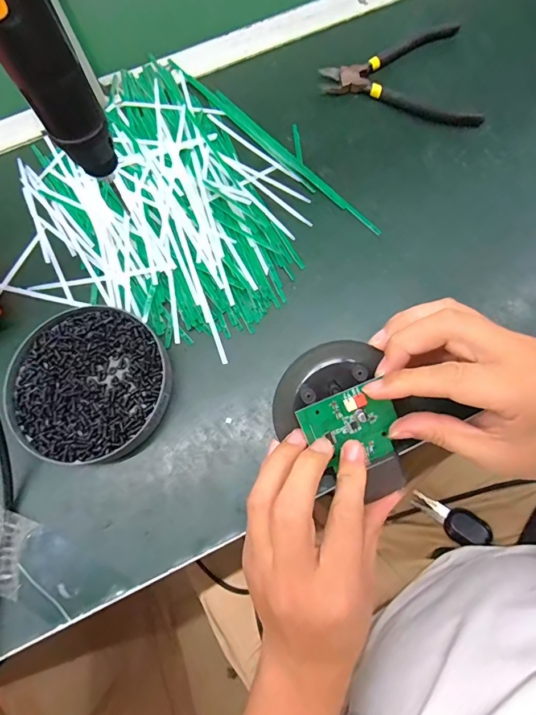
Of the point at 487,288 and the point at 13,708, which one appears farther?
the point at 13,708

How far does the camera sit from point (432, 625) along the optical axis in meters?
0.322

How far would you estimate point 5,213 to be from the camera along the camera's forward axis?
0.364 metres

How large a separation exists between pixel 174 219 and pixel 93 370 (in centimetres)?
13.8

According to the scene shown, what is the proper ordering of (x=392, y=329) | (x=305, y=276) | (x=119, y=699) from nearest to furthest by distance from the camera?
1. (x=392, y=329)
2. (x=305, y=276)
3. (x=119, y=699)

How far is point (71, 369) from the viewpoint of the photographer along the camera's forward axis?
30.1 centimetres

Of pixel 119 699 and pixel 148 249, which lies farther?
pixel 119 699

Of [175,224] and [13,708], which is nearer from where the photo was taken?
[175,224]

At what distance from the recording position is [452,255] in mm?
332

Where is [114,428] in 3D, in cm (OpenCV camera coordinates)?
(-10.5, 4.8, 28.6)

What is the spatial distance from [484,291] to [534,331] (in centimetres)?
4.6

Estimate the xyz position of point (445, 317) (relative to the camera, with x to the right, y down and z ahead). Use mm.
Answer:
(101, -23, 232)

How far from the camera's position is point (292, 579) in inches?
8.84

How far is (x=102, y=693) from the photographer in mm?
504

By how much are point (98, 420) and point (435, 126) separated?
0.376 m

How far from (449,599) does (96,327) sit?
1.138 ft

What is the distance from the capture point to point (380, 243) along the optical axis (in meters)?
0.336

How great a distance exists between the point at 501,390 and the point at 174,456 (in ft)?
0.699

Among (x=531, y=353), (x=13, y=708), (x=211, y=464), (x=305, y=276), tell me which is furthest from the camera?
(x=13, y=708)

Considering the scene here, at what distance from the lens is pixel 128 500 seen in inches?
11.54

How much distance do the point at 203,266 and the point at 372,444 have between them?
0.607ft

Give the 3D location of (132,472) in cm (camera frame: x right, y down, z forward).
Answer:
(-9.6, 8.1, 29.7)

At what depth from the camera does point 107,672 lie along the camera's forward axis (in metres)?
0.530
